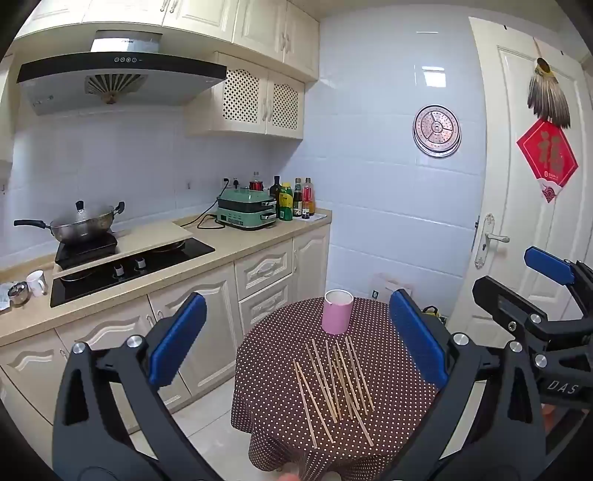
How far off is the wooden chopstick at (315,406) from whoever took this picture in cm? Answer in a sentence.
Its depth is about 37.0 centimeters.
Tell me how wide the pink cup is. Use cm. Answer in a sentence.
That'd be about 7.9 centimeters.
I'm wondering how far the pink cup at (338,321) is from the wooden chopstick at (315,406). Use cm. Tell me briefly.
Approximately 25.8 centimeters.
Estimate how far from the lens the pink cup is. Use cm. Answer in a sentence.
The pink cup sits about 58.8 centimeters away.
